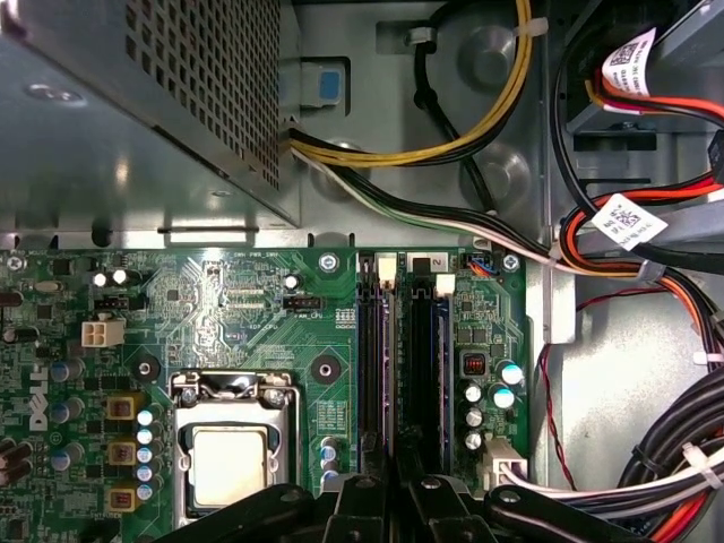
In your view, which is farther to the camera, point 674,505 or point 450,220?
point 450,220

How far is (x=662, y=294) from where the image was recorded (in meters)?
0.190

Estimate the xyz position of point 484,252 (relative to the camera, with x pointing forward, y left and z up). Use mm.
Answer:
(177, -49, 10)

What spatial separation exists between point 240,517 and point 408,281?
0.328 ft

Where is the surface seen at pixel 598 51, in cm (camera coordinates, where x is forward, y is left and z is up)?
(12.9, -6.9, 6.6)

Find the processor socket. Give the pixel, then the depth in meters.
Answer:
(232,454), 0.176 meters

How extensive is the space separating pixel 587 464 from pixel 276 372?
13.7 cm

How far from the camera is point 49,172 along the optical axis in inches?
3.74

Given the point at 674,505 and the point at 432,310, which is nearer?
the point at 674,505

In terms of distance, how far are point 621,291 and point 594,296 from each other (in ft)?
0.038

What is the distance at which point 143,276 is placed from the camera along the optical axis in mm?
186

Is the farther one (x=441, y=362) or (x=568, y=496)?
(x=441, y=362)

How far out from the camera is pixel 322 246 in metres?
0.190

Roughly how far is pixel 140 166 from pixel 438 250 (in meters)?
0.118

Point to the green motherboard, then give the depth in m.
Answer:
[227,307], 0.184 m

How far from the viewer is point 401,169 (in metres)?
0.188

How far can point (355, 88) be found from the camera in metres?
0.194

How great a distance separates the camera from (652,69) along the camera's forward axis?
0.122 meters

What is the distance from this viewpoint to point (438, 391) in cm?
15.9
